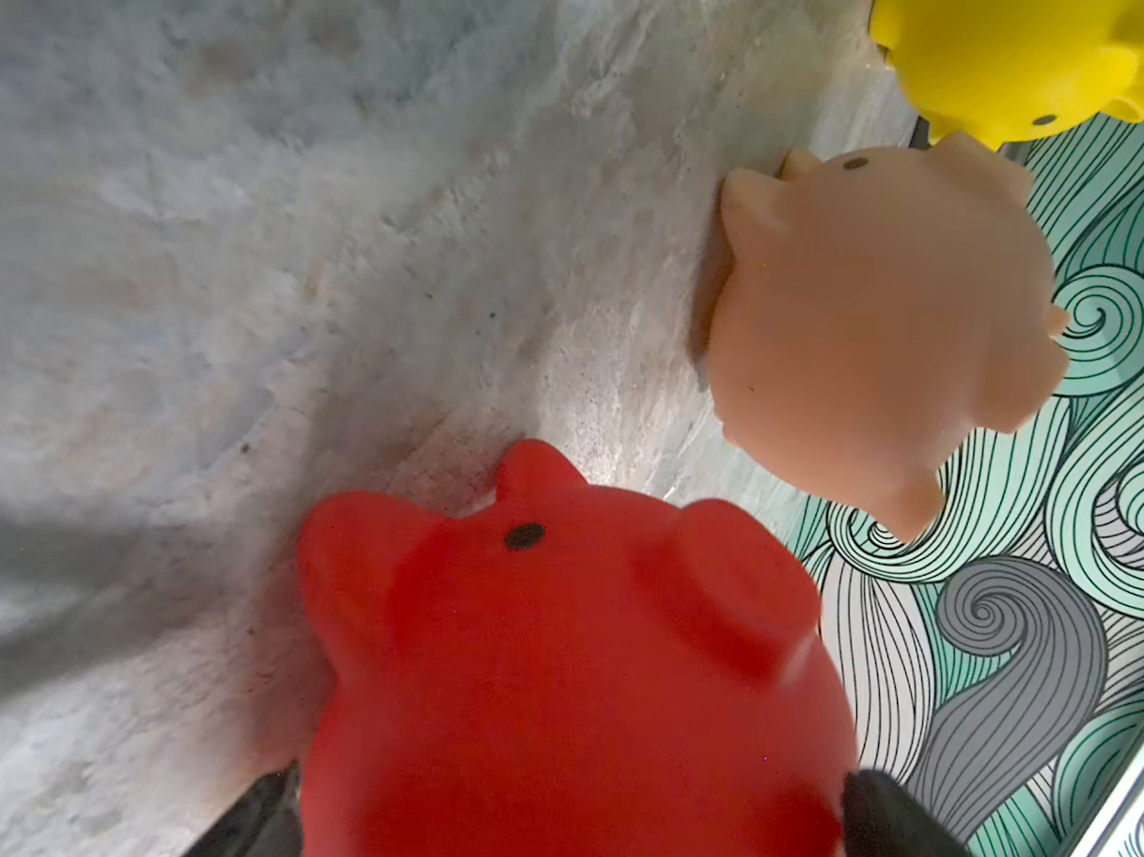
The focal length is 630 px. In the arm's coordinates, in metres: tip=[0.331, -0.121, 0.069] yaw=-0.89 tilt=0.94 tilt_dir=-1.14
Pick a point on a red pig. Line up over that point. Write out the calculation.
Red pig: pixel (586, 751)
Going straight down, the gripper lands at: (312, 587)
Error right in the picture ≈ 0.002 m
Error up in the picture ≈ 0.011 m, ignoring height (the point only appears below the landing spot because of the viewpoint)
Picture right, in the arm's axes = (cos(yaw), sin(yaw)) = (cos(-0.89), sin(-0.89)) = (0.629, -0.777)
Picture up, in the arm's axes = (-sin(yaw), cos(yaw)) = (0.777, 0.629)
Move = error right * picture right + error up * picture up = 0.002 * (0.629, -0.777) + 0.011 * (0.777, 0.629) = (0.010, 0.005) m
New position = tip + move = (0.331, -0.121) + (0.010, 0.005) = (0.341, -0.116) m
Length of the move = sqrt(0.010^2 + 0.005^2) = 0.011 m
Already lined up (within 0.02 m)? 0.011 < 0.02, so yes
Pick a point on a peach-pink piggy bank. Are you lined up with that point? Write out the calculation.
Peach-pink piggy bank: pixel (886, 317)
Going straight down, the gripper lands at: (312, 587)
Error right in the picture ≈ 0.158 m
Error up in the picture ≈ 0.007 m
Picture right, in the arm's axes = (cos(yaw), sin(yaw)) = (cos(-0.89), sin(-0.89)) = (0.629, -0.777)
Picture up, in the arm's axes = (-sin(yaw), cos(yaw)) = (0.777, 0.629)
Move = error right * picture right + error up * picture up = 0.158 * (0.629, -0.777) + 0.007 * (0.777, 0.629) = (0.105, -0.118) m
New position = tip + move = (0.331, -0.121) + (0.105, -0.118) = (0.436, -0.239) m
Length of the move = sqrt(0.105^2 + (-0.118)^2) = 0.158 m
Lined up (within 0.02 m)? 0.158 >= 0.02, so no
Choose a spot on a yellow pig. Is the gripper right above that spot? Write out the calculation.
Yellow pig: pixel (1030, 15)
Going straight down, the gripper lands at: (312, 587)
Error right in the picture ≈ 0.287 m
Error up in the picture ≈ 0.068 m
Picture right, in the arm's axes = (cos(yaw), sin(yaw)) = (cos(-0.89), sin(-0.89)) = (0.629, -0.777)
Picture up, in the arm's axes = (-sin(yaw), cos(yaw)) = (0.777, 0.629)
Move = error right * picture right + error up * picture up = 0.287 * (0.629, -0.777) + 0.068 * (0.777, 0.629) = (0.233, -0.180) m
New position = tip + move = (0.331, -0.121) + (0.233, -0.180) = (0.564, -0.301) m
Length of the move = sqrt(0.233^2 + (-0.180)^2) = 0.294 m
Lined up (within 0.02 m)? 0.294 >= 0.02, so no
